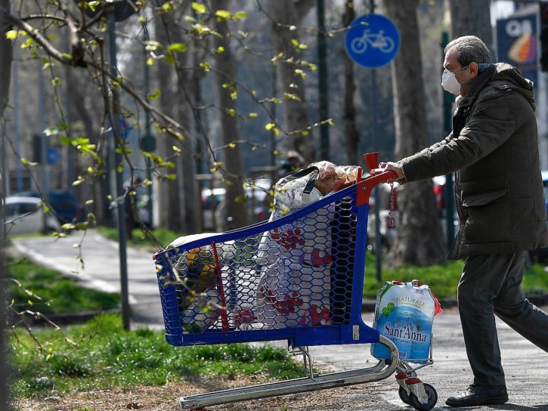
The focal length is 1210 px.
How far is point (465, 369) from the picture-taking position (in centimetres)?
784

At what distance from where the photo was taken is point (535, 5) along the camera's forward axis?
63594 mm

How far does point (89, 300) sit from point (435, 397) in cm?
977

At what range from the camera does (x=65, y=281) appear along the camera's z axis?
17.7 meters

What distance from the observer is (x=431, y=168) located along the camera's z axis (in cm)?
581

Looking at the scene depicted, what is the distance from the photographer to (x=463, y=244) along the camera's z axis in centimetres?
613

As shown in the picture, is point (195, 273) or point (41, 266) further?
point (41, 266)

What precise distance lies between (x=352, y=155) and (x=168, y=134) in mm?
15728

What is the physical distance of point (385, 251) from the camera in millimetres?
28804

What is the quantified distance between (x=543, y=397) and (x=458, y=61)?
1.81m

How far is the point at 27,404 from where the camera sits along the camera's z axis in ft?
23.8

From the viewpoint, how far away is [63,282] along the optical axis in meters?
17.2

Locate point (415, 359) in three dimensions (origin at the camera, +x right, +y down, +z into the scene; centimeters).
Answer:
(69, 75, 592)

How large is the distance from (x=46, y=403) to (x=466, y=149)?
3.10 meters

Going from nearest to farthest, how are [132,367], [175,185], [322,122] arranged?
[322,122] < [132,367] < [175,185]

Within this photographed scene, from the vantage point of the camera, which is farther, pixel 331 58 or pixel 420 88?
pixel 331 58

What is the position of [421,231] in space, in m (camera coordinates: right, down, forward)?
(2.31, 0.41, 18.96)

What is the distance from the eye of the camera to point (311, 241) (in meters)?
5.50

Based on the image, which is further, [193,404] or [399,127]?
[399,127]

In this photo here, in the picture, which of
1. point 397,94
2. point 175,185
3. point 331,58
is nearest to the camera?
point 397,94

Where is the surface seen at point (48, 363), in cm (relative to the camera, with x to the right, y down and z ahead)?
(-158, 111, 852)

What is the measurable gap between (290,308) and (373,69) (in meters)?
9.08

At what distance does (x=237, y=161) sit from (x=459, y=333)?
16739 mm
